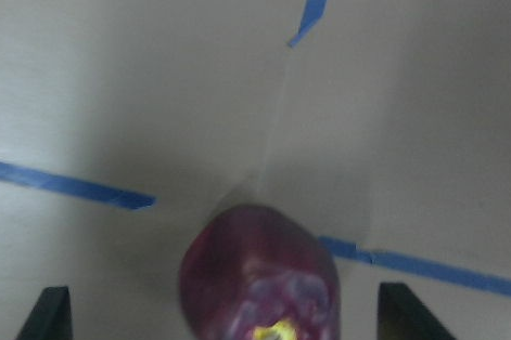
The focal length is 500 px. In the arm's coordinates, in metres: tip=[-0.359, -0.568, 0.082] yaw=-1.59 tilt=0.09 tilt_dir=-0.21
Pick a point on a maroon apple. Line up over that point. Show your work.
Maroon apple: pixel (259, 290)
Going straight down, the gripper lands at: (207, 236)
Offset right in the picture ≈ 0.018 m
Offset up in the picture ≈ -0.013 m
Picture right, in the arm's axes = (cos(yaw), sin(yaw)) = (cos(-1.59), sin(-1.59)) = (-0.019, -1.000)
Picture up, in the arm's axes = (-sin(yaw), cos(yaw)) = (1.000, -0.019)
Move = offset right × picture right + offset up × picture up = 0.018 × (-0.019, -1.000) + (-0.013) × (1.000, -0.019) = (-0.013, -0.018) m
New position = tip + move = (-0.359, -0.568) + (-0.013, -0.018) = (-0.372, -0.586) m
Length of the move = √((-0.013)² + (-0.018)²) = 0.022 m
Lined up already (within 0.02 m)? 0.022 ≥ 0.02, so no
